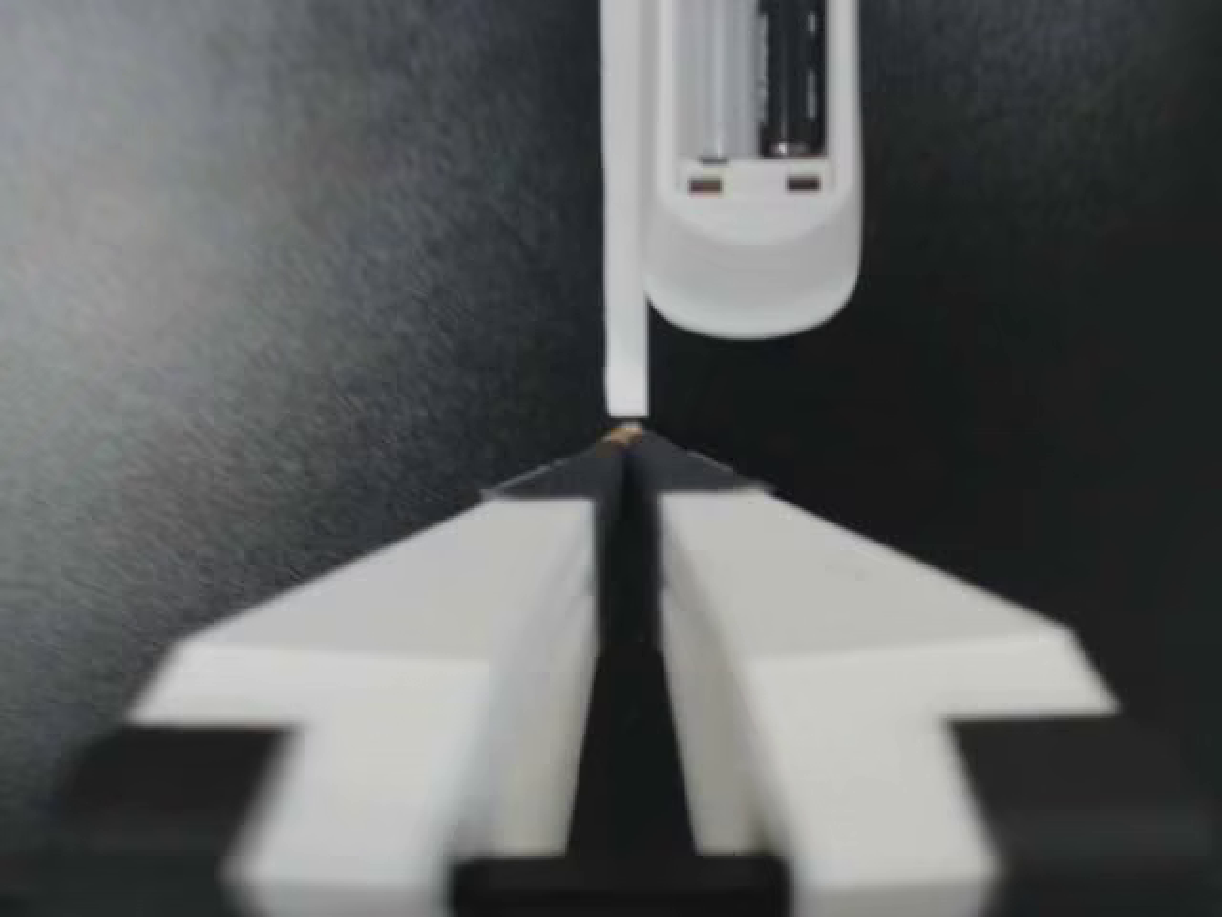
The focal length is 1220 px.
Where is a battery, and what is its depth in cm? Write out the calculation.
Location: (795, 75)
Opposite edges: (762, 79), (825, 79)
Size in pixels = 825 - 762 = 63 px
True size ≈ 1.3 cm
Depth = focal length * true size / size in pixels = 1220 * 1.3 / 63 = 25.2 cm
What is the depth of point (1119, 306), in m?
0.266
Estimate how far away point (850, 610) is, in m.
0.073
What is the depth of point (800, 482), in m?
0.270
